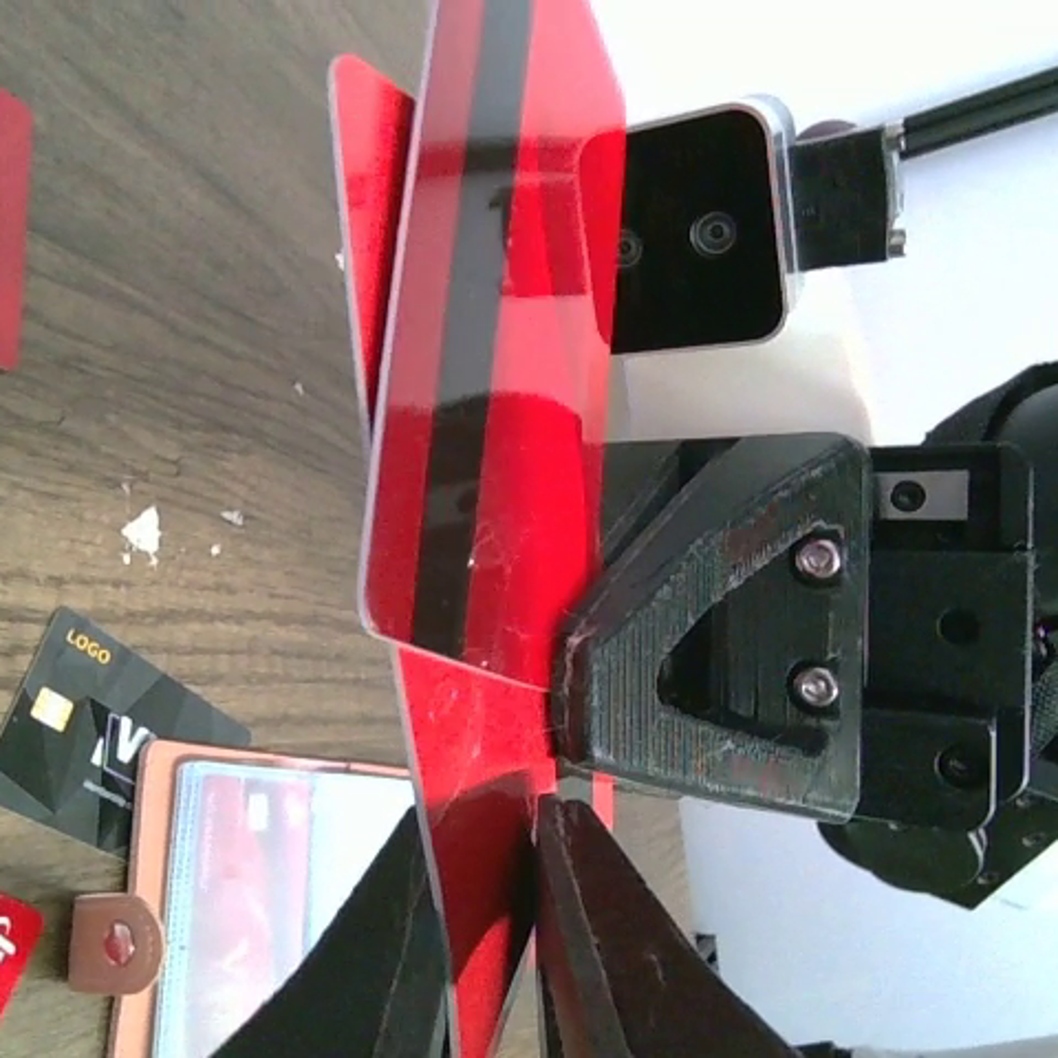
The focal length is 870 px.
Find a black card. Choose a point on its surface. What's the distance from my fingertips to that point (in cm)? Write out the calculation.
Where the fingertips would meet: pixel (499, 851), depth ≈ 9.5 cm
Black card: pixel (91, 704), depth ≈ 23.9 cm
Forward = object depth - fingertip depth = 23.9 - 9.5 = 14.4 cm
Right of the fingertips ≈ -11.3 cm
Down from the fingertips ≈ 1.2 cm
Straight-line distance = √(forward² + right² + down²) = √(14.4² + (-11.3)² + 1.2²) = 18.3 cm
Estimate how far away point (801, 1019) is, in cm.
75.8
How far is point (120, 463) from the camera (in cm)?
26.4
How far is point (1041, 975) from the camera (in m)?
0.68
